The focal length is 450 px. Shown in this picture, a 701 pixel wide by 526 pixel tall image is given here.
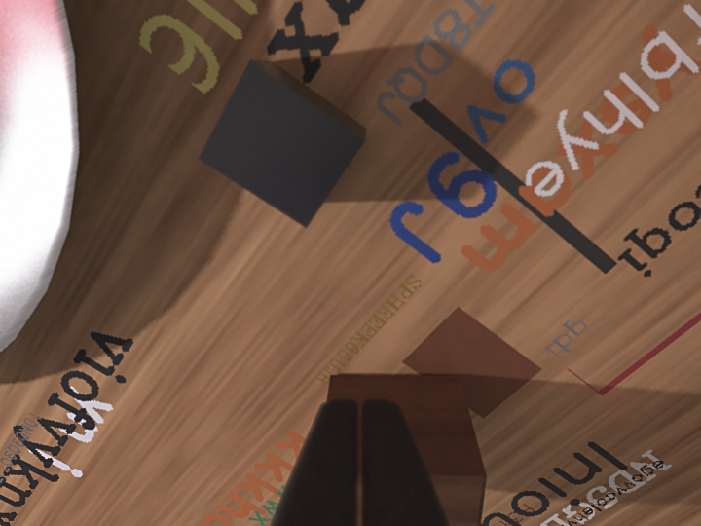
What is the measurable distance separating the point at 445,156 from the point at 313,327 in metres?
0.069

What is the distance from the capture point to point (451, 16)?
0.113 m

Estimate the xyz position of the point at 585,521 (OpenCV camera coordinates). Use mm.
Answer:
(94, 103, 180)

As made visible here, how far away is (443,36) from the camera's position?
0.114 m

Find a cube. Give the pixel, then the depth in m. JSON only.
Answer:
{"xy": [432, 433], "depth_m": 0.130}

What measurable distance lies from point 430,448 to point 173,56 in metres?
0.127

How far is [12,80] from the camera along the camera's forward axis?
10.9cm

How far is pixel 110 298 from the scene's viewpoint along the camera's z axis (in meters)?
0.150

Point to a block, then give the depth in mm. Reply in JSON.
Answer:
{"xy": [282, 141], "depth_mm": 104}

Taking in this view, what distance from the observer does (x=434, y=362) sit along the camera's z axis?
154mm

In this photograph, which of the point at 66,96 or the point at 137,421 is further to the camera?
the point at 137,421

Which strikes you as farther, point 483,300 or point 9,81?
point 483,300

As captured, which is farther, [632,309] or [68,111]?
[632,309]

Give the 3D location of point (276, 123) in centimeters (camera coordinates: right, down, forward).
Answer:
(-1.7, -3.2, 10.3)

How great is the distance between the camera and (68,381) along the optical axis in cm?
16.5

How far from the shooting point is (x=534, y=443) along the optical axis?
0.166m

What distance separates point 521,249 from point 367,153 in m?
0.055

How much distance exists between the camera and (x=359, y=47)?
0.382 ft

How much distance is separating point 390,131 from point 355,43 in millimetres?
24
